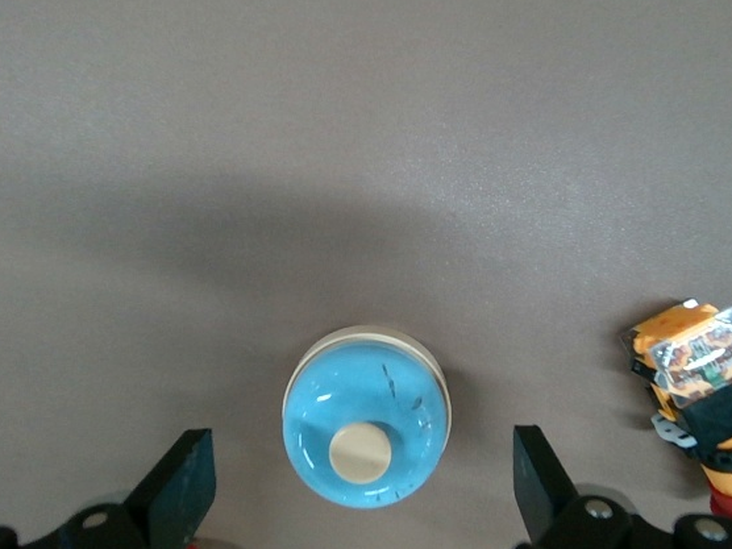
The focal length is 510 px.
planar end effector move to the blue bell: 0.1 cm right / 0.6 cm up
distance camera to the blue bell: 16.5 cm
